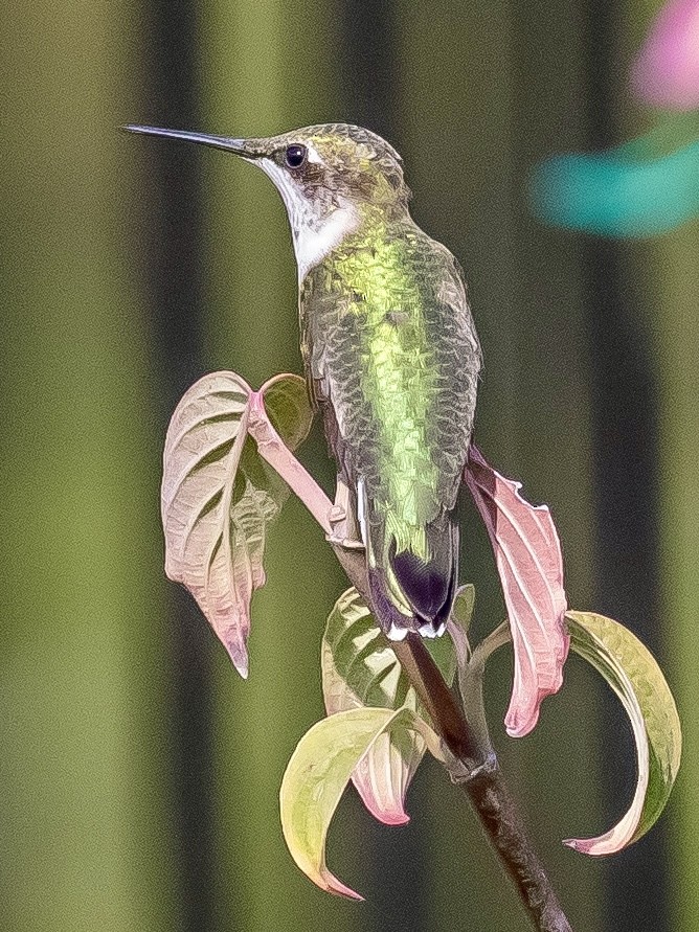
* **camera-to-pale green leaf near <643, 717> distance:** 207 millimetres
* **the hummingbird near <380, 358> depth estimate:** 201 millimetres
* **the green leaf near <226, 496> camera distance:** 205 millimetres
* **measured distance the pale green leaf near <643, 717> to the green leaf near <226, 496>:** 63 millimetres
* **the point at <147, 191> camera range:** 209 millimetres
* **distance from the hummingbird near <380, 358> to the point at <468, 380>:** 12 millimetres
